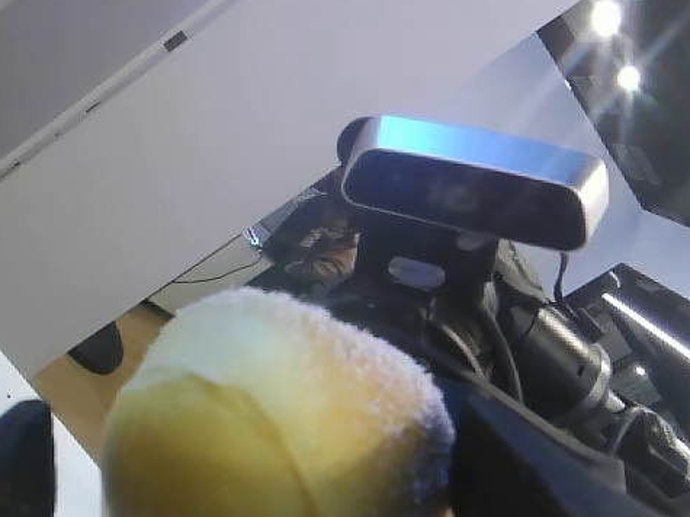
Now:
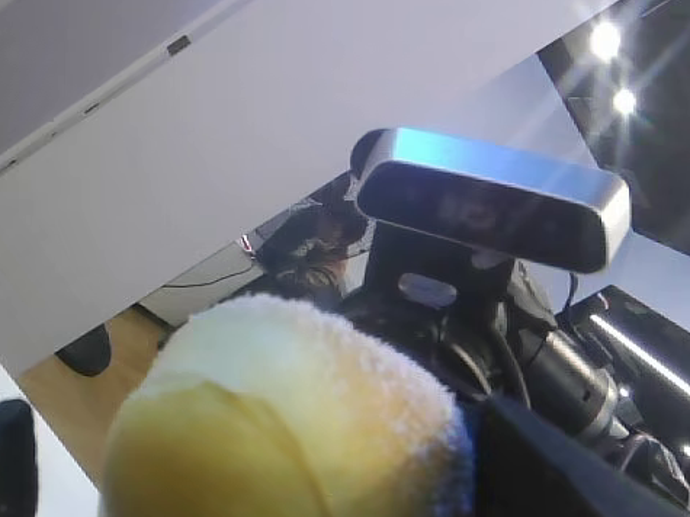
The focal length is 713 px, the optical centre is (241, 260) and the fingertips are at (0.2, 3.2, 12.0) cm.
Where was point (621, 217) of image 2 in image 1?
[598, 194]
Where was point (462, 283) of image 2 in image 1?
[449, 265]
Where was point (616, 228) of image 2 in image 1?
[595, 205]
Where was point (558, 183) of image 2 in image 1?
[536, 164]
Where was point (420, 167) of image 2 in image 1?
[404, 154]
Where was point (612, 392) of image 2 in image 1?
[605, 366]
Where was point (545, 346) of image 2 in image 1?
[537, 322]
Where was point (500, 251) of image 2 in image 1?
[483, 233]
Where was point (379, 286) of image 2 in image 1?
[368, 272]
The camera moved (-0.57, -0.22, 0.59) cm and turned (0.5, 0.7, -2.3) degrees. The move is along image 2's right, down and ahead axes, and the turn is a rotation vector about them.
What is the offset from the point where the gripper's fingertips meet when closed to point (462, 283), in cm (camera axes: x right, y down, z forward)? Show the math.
Same point in image 1: (449, 265)
Lens distortion: small
Without the rotation = (449, 265) rotated by (-0.5, -0.7, 2.3) degrees = (439, 279)
Shift in x = 439 - 462 = -23 px
Pixels from centre = 439 - 241 = 198 px
Depth = (focal length * move right - pixels from centre * move ahead) / shift = (713 * (-0.57) - 198 * 0.59) / (-23) = (-406.41 - 116.82) / (-23) = -523.23 / (-23) = 22.7 cm
Right of the camera = (x - centre x) * depth / focal length = (462 - 241) * 22.7 / 713 = 7.0 cm
Down from the camera = (y - centre y) * depth / focal length = (283 - 260) * 22.7 / 713 = 0.7 cm
From the fingertips = (right, down, depth) - fingertips = (7.0, 0.7, 22.7) - (0.2, 3.2, 12.0) = (6.8, -2.5, 10.7) cm
Would closing now pinch that exact spot? no
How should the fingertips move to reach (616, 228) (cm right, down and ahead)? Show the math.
Same point in image 1: (595, 205)
Lens distortion: small
Without the rotation = (595, 205) rotated by (-0.5, -0.7, 2.3) degrees = (586, 226)
Shift in x = 586 - 616 = -30 px
Pixels from centre = 586 - 241 = 345 px
Depth = (focal length * move right - pixels from centre * move ahead) / shift = (713 * (-0.57) - 345 * 0.59) / (-30) = (-406.41 - 203.55) / (-30) = -609.96 / (-30) = 20.3 cm
Right of the camera = (x - centre x) * depth / focal length = (616 - 241) * 20.3 / 713 = 10.7 cm
Down from the camera = (y - centre y) * depth / focal length = (228 - 260) * 20.3 / 713 = -0.9 cm
From the fingertips = (right, down, depth) - fingertips = (10.7, -0.9, 20.3) - (0.2, 3.2, 12.0) = (10.5, -4.1, 8.3) cm
Would closing now pinch that exact spot? no
